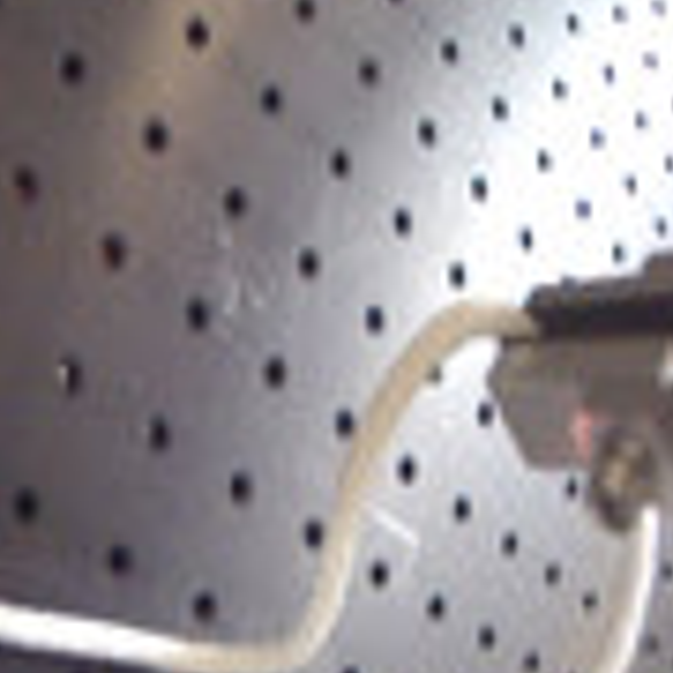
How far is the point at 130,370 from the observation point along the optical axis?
183 millimetres

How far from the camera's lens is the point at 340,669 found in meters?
0.214

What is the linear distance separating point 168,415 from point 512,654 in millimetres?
136

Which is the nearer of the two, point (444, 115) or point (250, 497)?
point (250, 497)

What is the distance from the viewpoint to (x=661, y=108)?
0.319 m

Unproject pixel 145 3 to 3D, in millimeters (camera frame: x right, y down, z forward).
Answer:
(-48, -63, 188)

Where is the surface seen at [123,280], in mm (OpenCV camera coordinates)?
(-51, -10, 183)

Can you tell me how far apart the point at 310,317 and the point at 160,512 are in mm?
57

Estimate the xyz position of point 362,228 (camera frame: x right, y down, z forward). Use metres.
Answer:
(0.007, -0.023, 0.224)

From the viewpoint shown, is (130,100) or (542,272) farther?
(542,272)

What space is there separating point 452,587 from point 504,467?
36 mm

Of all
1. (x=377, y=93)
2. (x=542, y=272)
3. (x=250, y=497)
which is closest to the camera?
(x=250, y=497)

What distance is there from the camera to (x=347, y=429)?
0.738ft

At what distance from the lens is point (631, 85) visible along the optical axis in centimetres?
30.6

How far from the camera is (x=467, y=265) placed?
24.6 centimetres

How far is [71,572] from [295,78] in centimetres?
11.4

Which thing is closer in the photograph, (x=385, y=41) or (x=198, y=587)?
(x=198, y=587)

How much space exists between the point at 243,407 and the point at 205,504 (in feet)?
0.069

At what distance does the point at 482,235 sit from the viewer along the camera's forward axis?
0.823ft

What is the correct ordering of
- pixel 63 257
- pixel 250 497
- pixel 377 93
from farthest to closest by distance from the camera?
pixel 377 93 > pixel 250 497 > pixel 63 257

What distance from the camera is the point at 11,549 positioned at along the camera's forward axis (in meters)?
0.164

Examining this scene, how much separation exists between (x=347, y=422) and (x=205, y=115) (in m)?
0.076

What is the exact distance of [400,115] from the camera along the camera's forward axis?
0.765 feet
